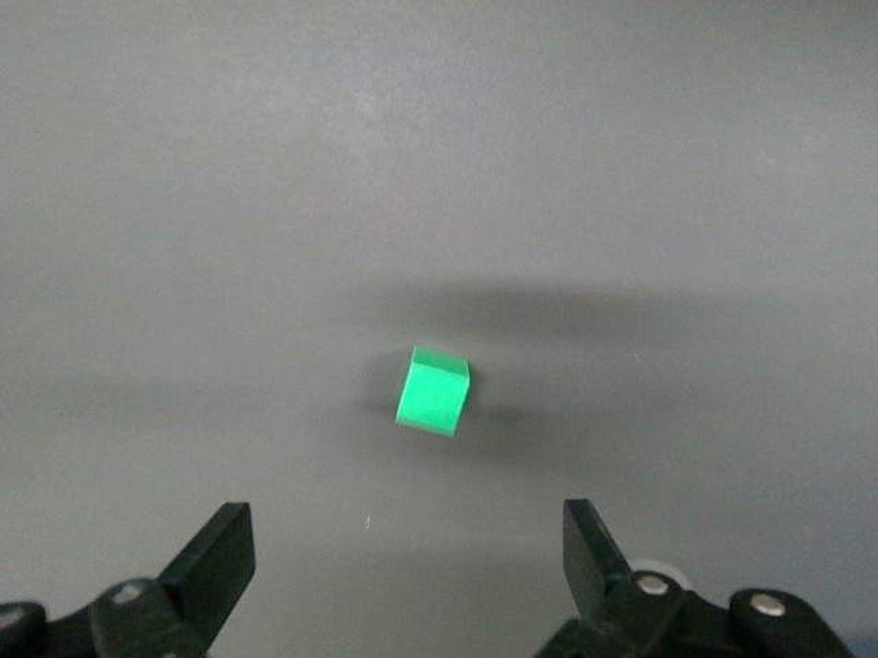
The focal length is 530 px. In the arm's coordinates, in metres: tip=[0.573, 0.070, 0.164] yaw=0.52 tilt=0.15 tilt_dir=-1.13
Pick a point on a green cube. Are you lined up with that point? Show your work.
Green cube: pixel (435, 391)
Going straight down, the gripper lands at: (427, 390)
Offset right in the picture ≈ 0.005 m
Offset up in the picture ≈ -0.001 m
Picture right, in the arm's axes = (cos(yaw), sin(yaw)) = (cos(0.52), sin(0.52)) = (0.868, 0.497)
Picture up, in the arm's axes = (-sin(yaw), cos(yaw)) = (-0.497, 0.868)
Move = offset right × picture right + offset up × picture up = 0.005 × (0.868, 0.497) + (-0.001) × (-0.497, 0.868) = (0.005, 0.002) m
Target = tip + move = (0.573, 0.070) + (0.005, 0.002) = (0.578, 0.072) m
Length of the move = √(0.005² + 0.002²) = 0.005 m
Lined up (within 0.02 m)? 0.005 < 0.02, so yes
